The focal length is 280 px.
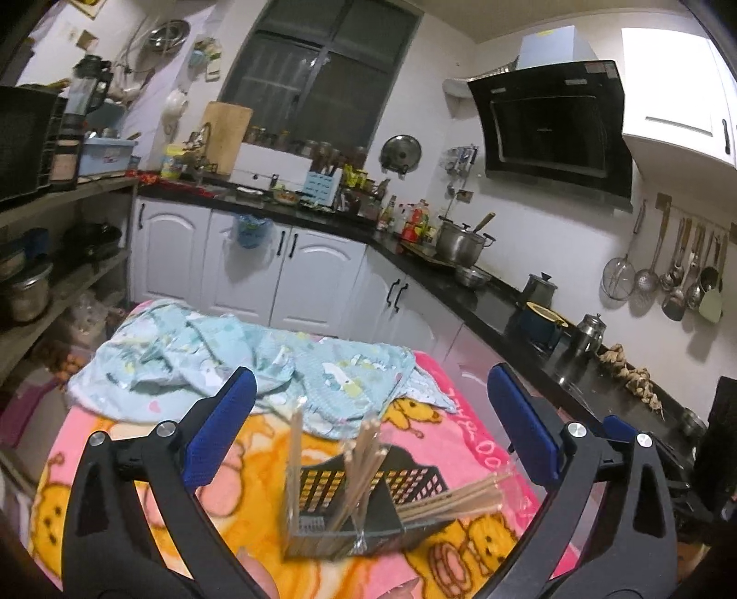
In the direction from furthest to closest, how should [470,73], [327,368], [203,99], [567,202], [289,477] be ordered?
[470,73] → [203,99] → [567,202] → [327,368] → [289,477]

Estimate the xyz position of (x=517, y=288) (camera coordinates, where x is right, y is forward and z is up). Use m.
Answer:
(0.716, 1.229, 0.025)

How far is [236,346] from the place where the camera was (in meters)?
0.478

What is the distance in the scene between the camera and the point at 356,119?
175.2cm

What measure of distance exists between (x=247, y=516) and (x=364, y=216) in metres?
1.785

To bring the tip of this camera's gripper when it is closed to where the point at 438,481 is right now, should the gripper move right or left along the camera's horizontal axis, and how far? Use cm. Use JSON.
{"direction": "right", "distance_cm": 8.2}

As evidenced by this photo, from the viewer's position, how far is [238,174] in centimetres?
158.3

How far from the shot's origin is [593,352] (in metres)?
0.670

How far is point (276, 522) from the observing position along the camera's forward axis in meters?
0.248

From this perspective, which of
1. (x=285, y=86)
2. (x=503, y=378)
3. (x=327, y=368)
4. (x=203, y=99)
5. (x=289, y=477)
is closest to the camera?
(x=503, y=378)

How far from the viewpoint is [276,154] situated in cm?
161.8

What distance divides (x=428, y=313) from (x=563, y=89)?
1068 millimetres

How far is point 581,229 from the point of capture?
0.934 metres

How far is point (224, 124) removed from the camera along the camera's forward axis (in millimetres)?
1378

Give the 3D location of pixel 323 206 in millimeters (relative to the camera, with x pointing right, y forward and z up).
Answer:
(-296, 1814, 579)

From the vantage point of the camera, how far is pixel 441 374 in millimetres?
719

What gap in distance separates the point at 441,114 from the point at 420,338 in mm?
1790

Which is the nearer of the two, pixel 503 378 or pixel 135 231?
pixel 503 378

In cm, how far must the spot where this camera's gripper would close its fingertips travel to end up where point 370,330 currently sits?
119.8

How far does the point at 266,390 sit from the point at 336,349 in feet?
0.838

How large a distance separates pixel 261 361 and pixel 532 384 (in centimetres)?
56.6

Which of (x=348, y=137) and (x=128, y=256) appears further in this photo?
(x=348, y=137)

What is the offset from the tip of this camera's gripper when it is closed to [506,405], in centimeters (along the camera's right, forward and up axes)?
(5.1, -4.1, -0.6)

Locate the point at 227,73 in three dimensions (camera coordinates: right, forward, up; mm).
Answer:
(-912, 1258, 1424)

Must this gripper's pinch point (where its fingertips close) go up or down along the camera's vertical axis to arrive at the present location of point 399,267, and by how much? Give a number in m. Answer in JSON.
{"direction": "up", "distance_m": 0.143}

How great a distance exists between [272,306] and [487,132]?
4.969 feet

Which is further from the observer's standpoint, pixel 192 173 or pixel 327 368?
pixel 192 173
